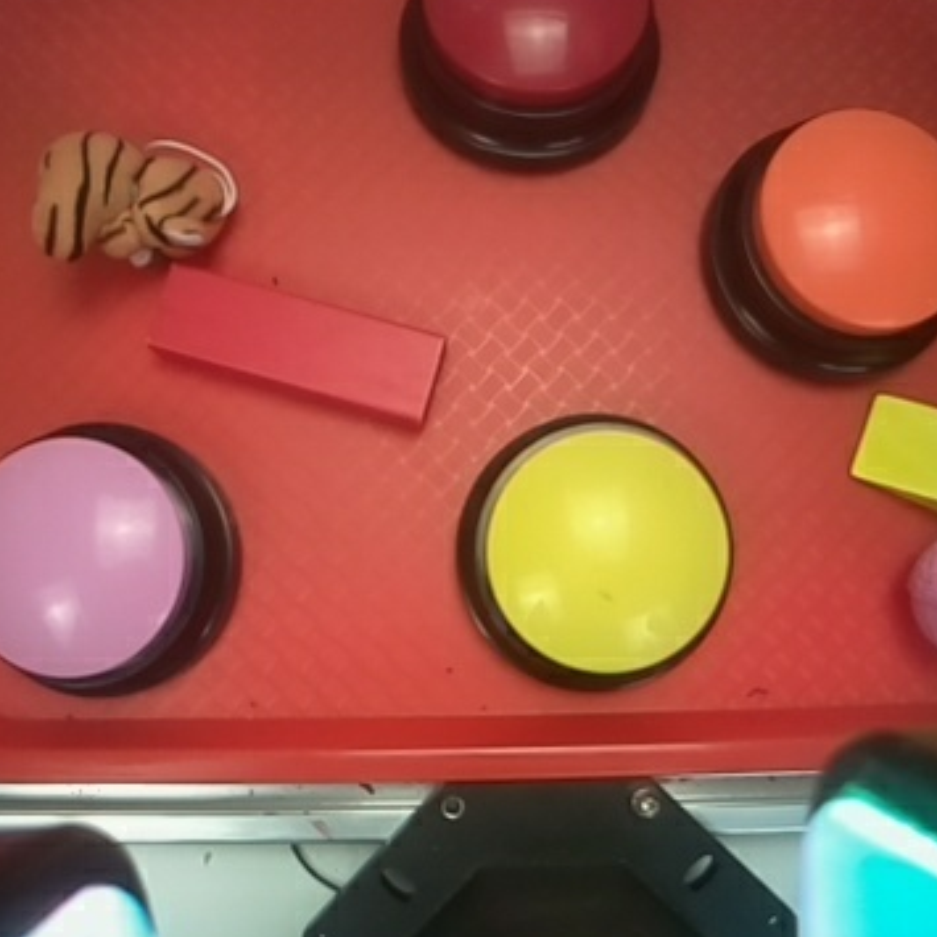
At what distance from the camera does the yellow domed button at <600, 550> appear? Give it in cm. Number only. 23.8
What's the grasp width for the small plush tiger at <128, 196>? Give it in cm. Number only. 3.2
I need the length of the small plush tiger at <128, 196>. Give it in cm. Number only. 5.5
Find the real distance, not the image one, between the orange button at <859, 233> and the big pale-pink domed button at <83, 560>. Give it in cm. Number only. 24.2
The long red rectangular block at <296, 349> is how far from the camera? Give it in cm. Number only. 26.3
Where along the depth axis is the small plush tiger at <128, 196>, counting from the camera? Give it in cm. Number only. 24.0
